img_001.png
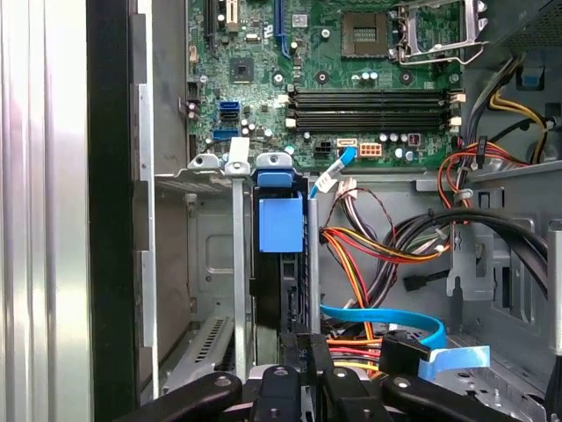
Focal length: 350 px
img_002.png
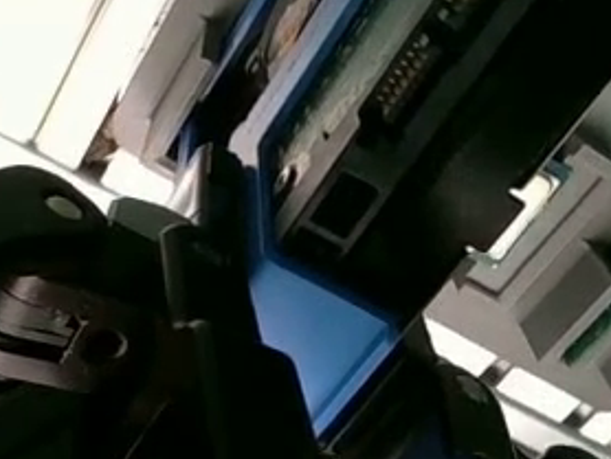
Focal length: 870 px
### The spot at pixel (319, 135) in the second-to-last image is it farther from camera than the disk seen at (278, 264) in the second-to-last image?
yes

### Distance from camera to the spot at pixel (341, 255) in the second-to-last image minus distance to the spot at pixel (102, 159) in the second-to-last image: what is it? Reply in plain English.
The spot at pixel (341, 255) in the second-to-last image is farther from the camera than the spot at pixel (102, 159) in the second-to-last image by 0.105 meters.

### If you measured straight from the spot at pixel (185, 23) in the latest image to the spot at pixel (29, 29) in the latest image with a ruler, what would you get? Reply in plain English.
The distance separating the spot at pixel (185, 23) in the latest image and the spot at pixel (29, 29) in the latest image is roughly 0.047 meters.

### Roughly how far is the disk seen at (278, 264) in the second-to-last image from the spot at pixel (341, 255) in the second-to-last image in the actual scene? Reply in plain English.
As the crow flies, the disk seen at (278, 264) in the second-to-last image to the spot at pixel (341, 255) in the second-to-last image is 0.094 meters.

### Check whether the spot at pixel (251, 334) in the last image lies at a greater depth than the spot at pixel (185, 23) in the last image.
no

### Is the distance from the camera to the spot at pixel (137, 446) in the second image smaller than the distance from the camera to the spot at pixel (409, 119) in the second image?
yes

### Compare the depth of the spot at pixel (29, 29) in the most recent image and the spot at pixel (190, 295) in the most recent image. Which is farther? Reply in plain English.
For the spot at pixel (29, 29) in the most recent image versus the spot at pixel (190, 295) in the most recent image, the deeper object is the spot at pixel (29, 29) in the most recent image.

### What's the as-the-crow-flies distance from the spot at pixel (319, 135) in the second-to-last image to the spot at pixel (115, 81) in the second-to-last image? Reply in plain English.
distance from the spot at pixel (319, 135) in the second-to-last image to the spot at pixel (115, 81) in the second-to-last image is roughly 0.190 meters

